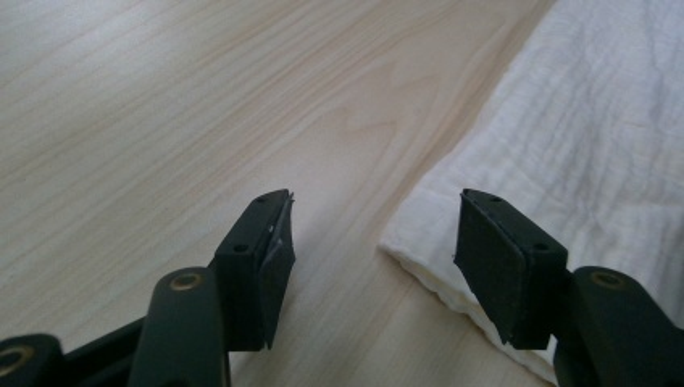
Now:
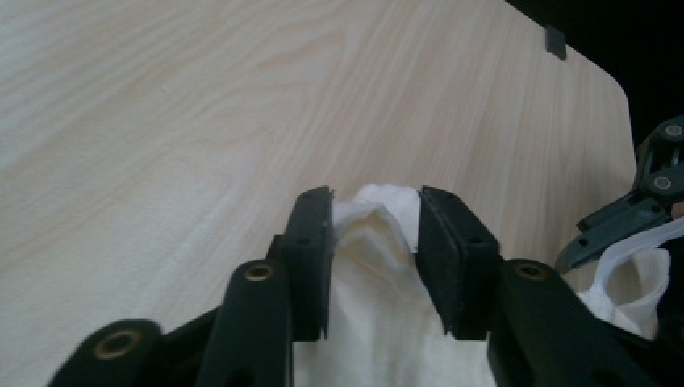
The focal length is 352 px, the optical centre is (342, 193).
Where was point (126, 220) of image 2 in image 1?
[449, 28]
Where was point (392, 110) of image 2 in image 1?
out of view
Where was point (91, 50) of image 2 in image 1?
out of view
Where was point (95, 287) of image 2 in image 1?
[442, 56]
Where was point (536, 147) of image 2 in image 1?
out of view
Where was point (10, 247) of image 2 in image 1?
[399, 30]
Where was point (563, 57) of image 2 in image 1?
out of view
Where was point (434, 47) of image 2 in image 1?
out of view
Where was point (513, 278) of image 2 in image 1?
on the gripper
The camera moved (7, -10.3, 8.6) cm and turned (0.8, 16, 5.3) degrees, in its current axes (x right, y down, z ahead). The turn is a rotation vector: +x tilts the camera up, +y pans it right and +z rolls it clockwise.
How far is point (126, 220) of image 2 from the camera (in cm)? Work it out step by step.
Same point in image 1: (449, 28)
Lens distortion: small
With the camera's turn undone = (449, 28) rotated by (-0.8, -16, -5.3) degrees = (333, 36)
Disparity in x = 333 − 126 = 207 px
Pixels from centre = 333 − 342 = -9 px
Depth = (focal length × move right − pixels from centre × move ahead) ÷ disparity = (352 × 7 − (-9) × 8.6) ÷ 207 = (2464 − (-77.4)) ÷ 207 = 2541.4 ÷ 207 = 12.3 cm
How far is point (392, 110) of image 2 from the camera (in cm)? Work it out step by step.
Same point in image 1: out of view, so can't triangulate
Estimated depth ≈ 19.8 cm
